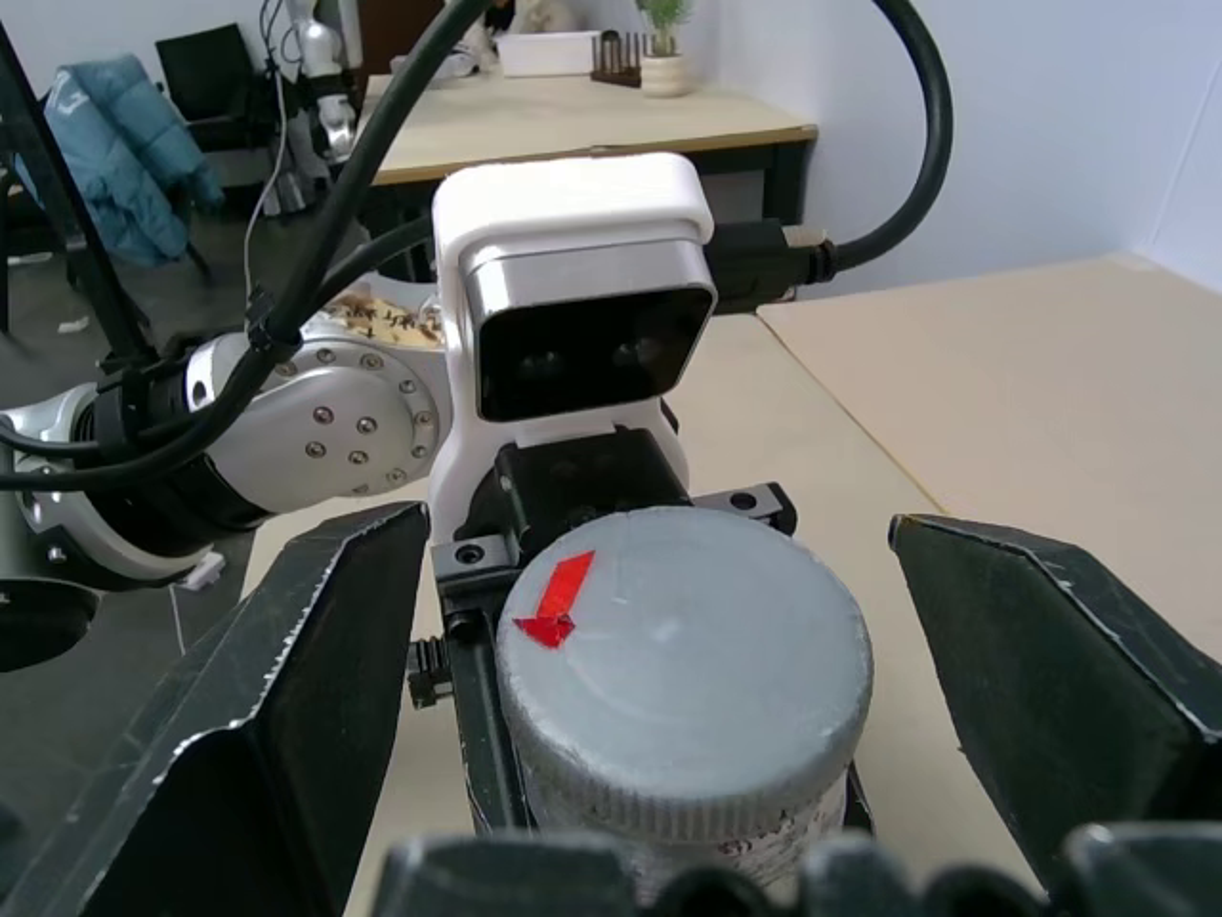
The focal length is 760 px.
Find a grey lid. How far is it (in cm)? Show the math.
Position in the image: (682, 660)
Opposite edges: (501, 675), (871, 675)
Size in the image = 871 - 501 = 370 px
True size: about 4.2 cm
Distance from the camera = focal length * true size / size in the image = 760 * 4.2 / 370 = 8.6 cm
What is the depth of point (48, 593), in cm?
24.0
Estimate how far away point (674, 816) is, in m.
0.07
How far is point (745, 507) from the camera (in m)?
0.16
